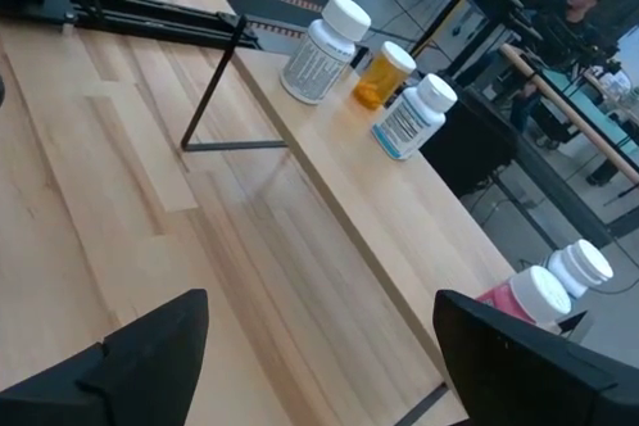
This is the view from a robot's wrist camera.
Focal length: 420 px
<question>Sweeping the gripper from the image's right edge toward its left edge, which object does it meet first, the cap at (436, 94) or the bottle at (325, 50)?</question>
<answer>The cap</answer>
<question>From the viewpoint of someone facing the lens, which side is the cap at (436, 94) on when compared to the bottle at (325, 50), left or right?</question>
<answer>Left</answer>
